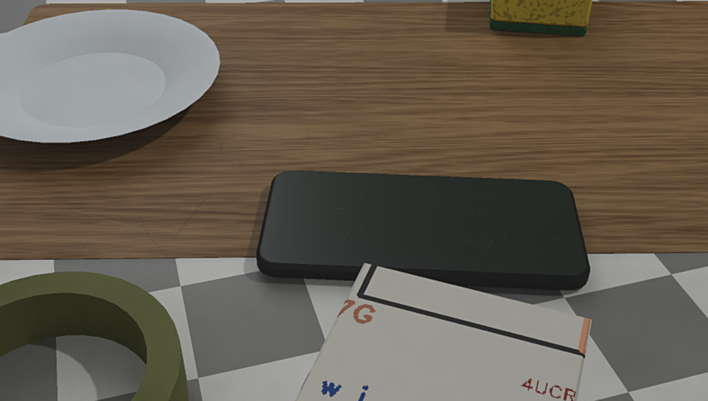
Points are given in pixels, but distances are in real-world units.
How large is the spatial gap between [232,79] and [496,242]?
0.201 m

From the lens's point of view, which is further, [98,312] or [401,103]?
[401,103]

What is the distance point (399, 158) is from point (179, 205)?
11.3 cm

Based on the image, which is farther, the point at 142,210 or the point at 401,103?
the point at 401,103

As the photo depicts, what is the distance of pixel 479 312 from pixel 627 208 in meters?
0.205

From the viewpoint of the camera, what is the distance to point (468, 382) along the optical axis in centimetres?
20.8

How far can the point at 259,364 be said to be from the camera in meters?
0.330

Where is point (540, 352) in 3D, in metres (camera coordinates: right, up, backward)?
(0.047, -0.039, -0.216)

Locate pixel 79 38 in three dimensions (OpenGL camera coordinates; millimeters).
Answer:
(-166, 98, -512)

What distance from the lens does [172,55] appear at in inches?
19.60

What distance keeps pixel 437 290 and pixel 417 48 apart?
31.5 cm

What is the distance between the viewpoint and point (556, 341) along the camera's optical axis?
0.718ft

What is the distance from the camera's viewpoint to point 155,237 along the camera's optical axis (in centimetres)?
38.6

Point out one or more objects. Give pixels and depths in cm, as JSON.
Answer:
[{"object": "plate", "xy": [100, 74], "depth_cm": 49.0}]

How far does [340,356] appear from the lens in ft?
0.703

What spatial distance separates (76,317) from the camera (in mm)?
334

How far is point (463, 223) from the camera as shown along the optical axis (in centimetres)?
38.3

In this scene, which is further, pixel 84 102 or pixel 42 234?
pixel 84 102
